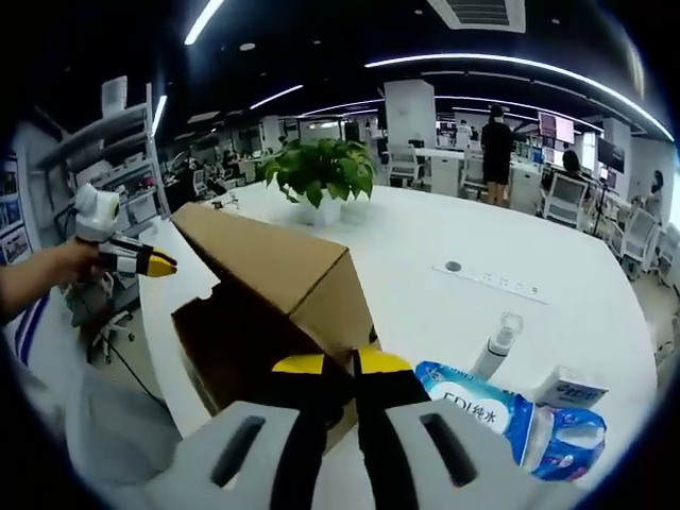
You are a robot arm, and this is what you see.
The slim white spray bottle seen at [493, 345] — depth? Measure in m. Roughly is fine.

0.19

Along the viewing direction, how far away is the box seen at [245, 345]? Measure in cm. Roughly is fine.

26

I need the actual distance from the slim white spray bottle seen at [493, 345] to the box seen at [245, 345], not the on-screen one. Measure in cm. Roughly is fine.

30

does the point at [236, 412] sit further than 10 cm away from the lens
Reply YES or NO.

NO.

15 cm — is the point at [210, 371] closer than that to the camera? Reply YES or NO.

NO.

